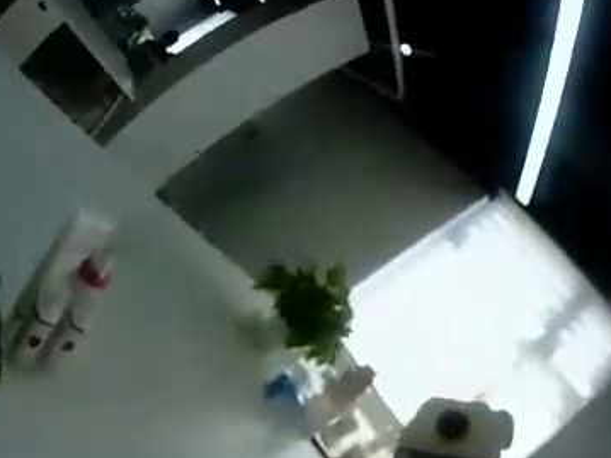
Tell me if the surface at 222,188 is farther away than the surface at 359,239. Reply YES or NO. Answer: YES
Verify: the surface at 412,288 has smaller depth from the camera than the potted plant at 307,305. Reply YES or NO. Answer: NO
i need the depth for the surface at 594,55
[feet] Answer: 5 feet
